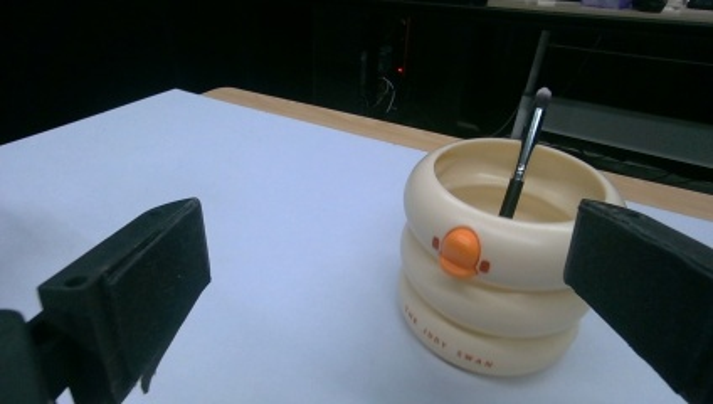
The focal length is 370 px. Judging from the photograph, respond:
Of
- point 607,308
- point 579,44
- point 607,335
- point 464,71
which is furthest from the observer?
point 464,71

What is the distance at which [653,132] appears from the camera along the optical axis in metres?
1.340

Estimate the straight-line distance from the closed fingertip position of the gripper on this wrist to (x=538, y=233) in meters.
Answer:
0.072

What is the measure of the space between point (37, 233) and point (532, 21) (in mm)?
1037

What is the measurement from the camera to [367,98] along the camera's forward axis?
6.043ft

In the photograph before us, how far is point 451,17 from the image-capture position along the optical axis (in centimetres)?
99.2

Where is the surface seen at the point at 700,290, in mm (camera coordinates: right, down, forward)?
(58, 15, 61)

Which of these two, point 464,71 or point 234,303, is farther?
point 464,71

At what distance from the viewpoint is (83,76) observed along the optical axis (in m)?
1.106

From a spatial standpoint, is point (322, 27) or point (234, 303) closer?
point (234, 303)

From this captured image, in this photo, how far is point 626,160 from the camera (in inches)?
67.04

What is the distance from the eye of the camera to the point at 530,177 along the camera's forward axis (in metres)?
0.212

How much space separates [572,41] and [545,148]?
4.801 feet

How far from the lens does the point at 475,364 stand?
18.2cm

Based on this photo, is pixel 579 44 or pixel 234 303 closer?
pixel 234 303

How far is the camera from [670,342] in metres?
0.066

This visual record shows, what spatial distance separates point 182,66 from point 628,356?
1580 millimetres

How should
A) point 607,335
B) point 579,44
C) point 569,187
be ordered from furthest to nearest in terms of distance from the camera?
1. point 579,44
2. point 607,335
3. point 569,187

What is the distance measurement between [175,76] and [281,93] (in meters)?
0.421

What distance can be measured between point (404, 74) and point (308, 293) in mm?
1954

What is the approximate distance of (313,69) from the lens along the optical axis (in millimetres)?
1448

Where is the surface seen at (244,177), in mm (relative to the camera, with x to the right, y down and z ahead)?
(-112, -25, 371)

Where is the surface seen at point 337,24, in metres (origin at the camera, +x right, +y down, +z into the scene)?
(-0.072, -0.694, 1.427)

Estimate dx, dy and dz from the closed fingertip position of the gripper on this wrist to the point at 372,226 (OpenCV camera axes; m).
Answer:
(0.005, 0.014, 0.192)

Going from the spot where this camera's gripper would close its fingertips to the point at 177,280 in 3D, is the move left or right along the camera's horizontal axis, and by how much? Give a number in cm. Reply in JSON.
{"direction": "left", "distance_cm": 4.6}

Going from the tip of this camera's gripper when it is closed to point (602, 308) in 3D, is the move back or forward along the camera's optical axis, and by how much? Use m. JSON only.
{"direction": "back", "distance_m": 0.031}

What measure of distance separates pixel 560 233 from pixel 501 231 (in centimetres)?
2.3
